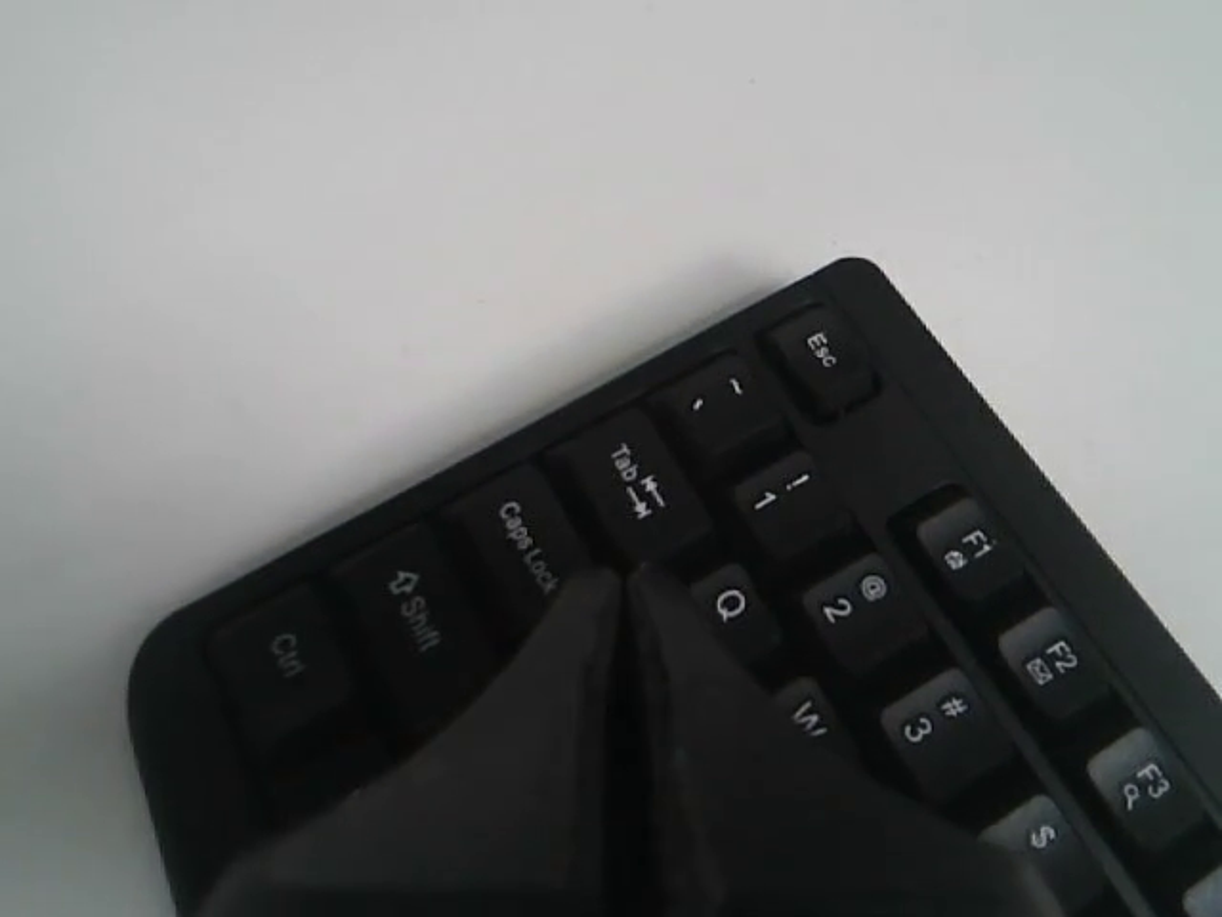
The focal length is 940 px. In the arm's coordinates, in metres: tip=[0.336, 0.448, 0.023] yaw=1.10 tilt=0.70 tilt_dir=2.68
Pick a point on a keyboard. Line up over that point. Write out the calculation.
Keyboard: at (804, 459)
Where the gripper would land: (615, 700)
Error right in the picture ≈ 0.028 m
Error up in the picture ≈ 0.036 m
Picture right, in the arm's axes = (cos(yaw), sin(yaw)) = (cos(1.10), sin(1.10)) = (0.454, 0.891)
Picture up, in the arm's axes = (-sin(yaw), cos(yaw)) = (-0.891, 0.454)
Move = error right × picture right + error up × picture up = 0.028 × (0.454, 0.891) + 0.036 × (-0.891, 0.454) = (-0.019, 0.041) m
Goal = tip + move = (0.336, 0.448) + (-0.019, 0.041) = (0.317, 0.489) m
Length of the move = √((-0.019)² + 0.041²) = 0.045 m
Lined up before moving (within 0.02 m)? 0.045 ≥ 0.02, so no
